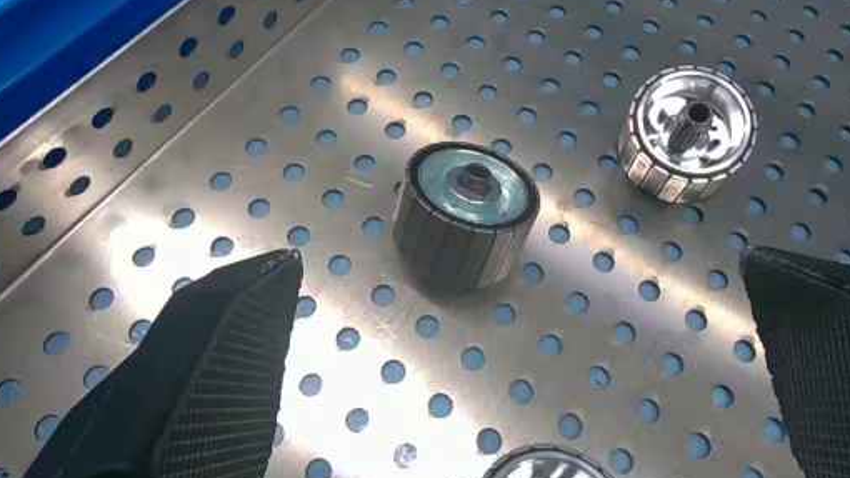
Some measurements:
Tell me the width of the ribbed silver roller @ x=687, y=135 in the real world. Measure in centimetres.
4.0
